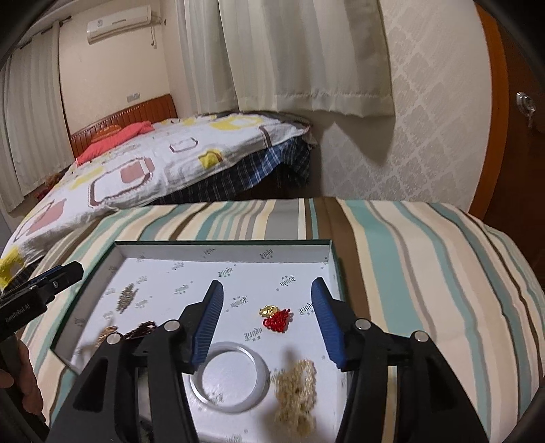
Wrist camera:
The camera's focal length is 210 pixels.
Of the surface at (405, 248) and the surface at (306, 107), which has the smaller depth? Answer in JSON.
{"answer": "surface at (405, 248)"}
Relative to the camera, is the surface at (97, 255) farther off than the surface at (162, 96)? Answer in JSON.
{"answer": false}
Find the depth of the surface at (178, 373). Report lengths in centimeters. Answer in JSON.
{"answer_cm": 5.2}
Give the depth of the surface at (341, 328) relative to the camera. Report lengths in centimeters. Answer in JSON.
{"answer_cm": 7.2}
